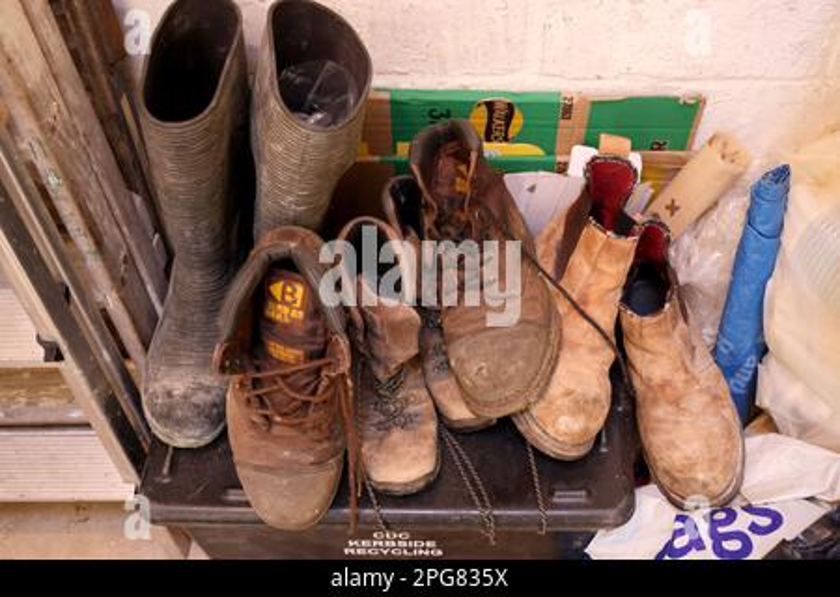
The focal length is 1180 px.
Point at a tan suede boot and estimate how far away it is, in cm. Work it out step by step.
Location: (596, 299)
Edge pixels: (562, 459), (607, 157)
Span in the image = sqrt((607 - 562)**2 + (459 - 157)**2) = 305 px
Physical span ~ 30.4 cm
Distance = focal length * physical span / span in the image = 1180 * 30.4 / 305 = 117.6 cm
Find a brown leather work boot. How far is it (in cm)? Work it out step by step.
Location: (286, 381)
Edge pixels: (279, 228), (297, 527)
Span in the image = sqrt((297 - 279)**2 + (527 - 228)**2) = 300 px
Physical span ~ 28.4 cm
Distance = focal length * physical span / span in the image = 1180 * 28.4 / 300 = 111.7 cm
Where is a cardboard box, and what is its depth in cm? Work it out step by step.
Location: (381, 170)
Edge pixels: (333, 196), (687, 155)
Span in the image = sqrt((687 - 333)**2 + (196 - 155)**2) = 356 px
Physical span ~ 40.5 cm
Distance = focal length * physical span / span in the image = 1180 * 40.5 / 356 = 134.2 cm
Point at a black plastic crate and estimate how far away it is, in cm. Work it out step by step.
Location: (424, 513)
Edge pixels: (152, 513), (633, 487)
Span in the image = sqrt((633 - 152)**2 + (513 - 487)**2) = 482 px
Physical span ~ 47.9 cm
Distance = focal length * physical span / span in the image = 1180 * 47.9 / 482 = 117.3 cm
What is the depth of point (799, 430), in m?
1.242
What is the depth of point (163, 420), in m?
1.169
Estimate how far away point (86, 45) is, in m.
1.161
